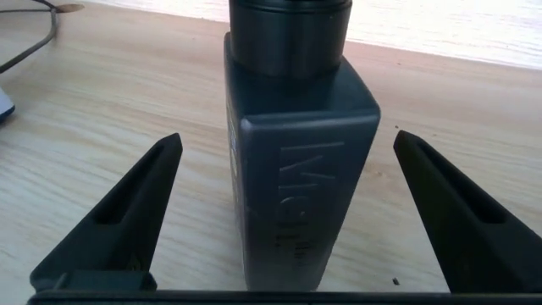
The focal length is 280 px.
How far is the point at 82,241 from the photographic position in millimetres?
68

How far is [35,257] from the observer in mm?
145

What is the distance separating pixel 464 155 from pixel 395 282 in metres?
0.131

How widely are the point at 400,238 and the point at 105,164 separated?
0.201 meters

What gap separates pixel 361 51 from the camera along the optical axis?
336mm

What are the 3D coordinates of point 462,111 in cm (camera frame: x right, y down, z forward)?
(18.0, -3.9, 25.6)

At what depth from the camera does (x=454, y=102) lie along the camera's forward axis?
0.266m

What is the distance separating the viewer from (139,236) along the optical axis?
8.0 centimetres

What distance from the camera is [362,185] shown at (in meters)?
0.191

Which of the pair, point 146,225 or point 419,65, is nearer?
point 146,225

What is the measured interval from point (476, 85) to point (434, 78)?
3.9 cm

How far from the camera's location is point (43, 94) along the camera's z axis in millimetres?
258

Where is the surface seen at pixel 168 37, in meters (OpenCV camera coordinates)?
(-0.134, -0.152, 0.365)

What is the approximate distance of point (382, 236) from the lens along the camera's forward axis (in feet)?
0.537

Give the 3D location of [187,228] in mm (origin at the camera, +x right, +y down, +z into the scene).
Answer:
(-48, 44, 161)

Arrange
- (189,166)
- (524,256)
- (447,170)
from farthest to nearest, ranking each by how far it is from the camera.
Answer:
(189,166)
(447,170)
(524,256)

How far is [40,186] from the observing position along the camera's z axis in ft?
0.584

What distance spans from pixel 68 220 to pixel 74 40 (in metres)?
0.299

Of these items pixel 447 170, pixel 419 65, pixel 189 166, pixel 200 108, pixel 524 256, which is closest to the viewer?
pixel 524 256

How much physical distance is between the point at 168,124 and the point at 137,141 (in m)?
0.029

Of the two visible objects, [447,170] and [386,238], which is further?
[386,238]

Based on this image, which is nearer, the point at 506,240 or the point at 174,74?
the point at 506,240
